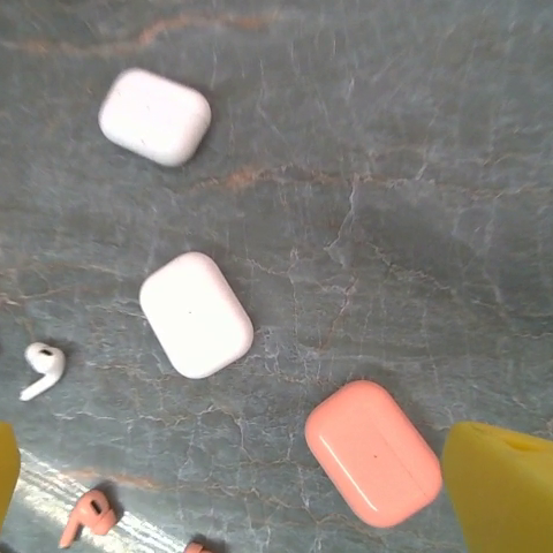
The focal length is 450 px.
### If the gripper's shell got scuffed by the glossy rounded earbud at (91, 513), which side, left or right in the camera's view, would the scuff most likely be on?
left

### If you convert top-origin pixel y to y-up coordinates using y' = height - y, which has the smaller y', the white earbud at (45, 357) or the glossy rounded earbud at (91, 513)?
the glossy rounded earbud

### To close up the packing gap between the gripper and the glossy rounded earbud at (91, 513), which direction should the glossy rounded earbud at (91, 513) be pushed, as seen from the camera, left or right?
right

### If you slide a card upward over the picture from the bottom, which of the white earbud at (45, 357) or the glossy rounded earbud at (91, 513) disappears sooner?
the glossy rounded earbud

